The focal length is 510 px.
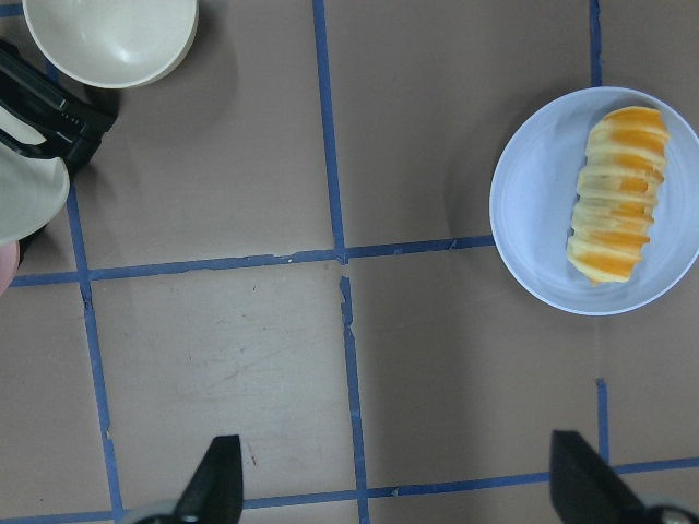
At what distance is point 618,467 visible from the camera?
502 millimetres

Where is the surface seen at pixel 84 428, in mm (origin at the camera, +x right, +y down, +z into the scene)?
(-259, 159, 489)

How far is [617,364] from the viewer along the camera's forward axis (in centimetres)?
49.0

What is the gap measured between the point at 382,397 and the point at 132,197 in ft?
0.99

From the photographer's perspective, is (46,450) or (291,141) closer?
(291,141)

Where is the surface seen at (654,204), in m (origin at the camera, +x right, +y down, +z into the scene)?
(0.256, -0.050, 0.429)

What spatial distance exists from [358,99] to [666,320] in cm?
36.0

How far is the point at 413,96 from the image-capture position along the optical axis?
458 millimetres

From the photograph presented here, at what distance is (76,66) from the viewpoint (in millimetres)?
412

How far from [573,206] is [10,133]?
0.50 meters

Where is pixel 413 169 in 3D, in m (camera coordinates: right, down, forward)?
(0.056, -0.087, 0.465)

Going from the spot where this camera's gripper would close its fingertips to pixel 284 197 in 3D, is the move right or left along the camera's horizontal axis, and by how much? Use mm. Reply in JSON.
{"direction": "left", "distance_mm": 75}

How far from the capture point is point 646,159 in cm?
42.0

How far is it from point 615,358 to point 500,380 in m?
0.11

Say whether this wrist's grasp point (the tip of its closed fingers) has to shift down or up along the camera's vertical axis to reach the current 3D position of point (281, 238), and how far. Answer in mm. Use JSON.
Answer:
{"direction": "up", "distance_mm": 81}

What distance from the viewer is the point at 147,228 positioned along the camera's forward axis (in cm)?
46.8

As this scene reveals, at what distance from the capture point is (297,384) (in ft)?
1.60

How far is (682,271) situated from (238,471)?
1.483ft

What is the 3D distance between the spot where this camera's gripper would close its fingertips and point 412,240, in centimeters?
32.6

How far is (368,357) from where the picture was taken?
0.49 m

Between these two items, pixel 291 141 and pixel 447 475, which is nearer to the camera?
pixel 291 141

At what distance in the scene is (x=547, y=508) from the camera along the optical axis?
506 millimetres

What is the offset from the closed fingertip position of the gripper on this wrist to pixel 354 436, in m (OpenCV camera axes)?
(-0.010, 0.111, 0.334)

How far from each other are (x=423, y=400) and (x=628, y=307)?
206 mm
